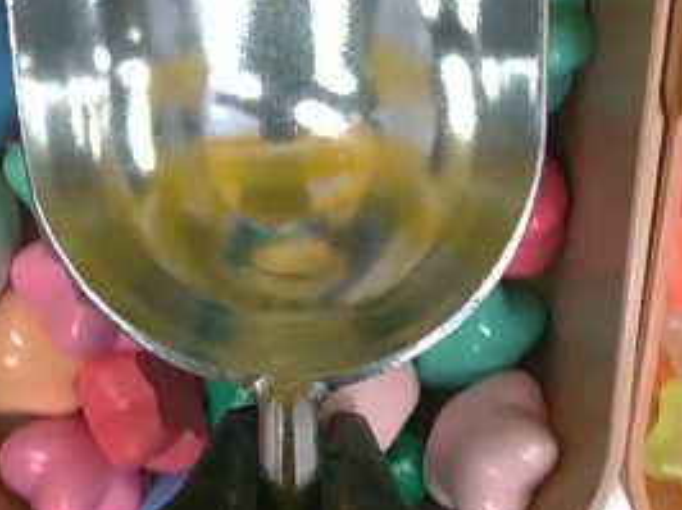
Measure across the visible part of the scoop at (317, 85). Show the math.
Physical size ≈ 6.0 cm
Endpoints: (19, 85), (542, 85)
Size in pixels = 542 - 19 = 523 px
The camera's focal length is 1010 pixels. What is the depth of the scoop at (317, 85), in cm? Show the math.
Distance from the camera = focal length × physical size / size in pixels = 1010 × 6.0 / 523 = 11.6 cm
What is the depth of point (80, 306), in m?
0.140
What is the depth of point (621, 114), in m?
0.117
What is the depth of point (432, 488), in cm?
15.9
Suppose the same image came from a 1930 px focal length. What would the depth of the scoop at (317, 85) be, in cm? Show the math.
Distance from the camera = focal length × physical size / size in pixels = 1930 × 6.0 / 523 = 22.1 cm
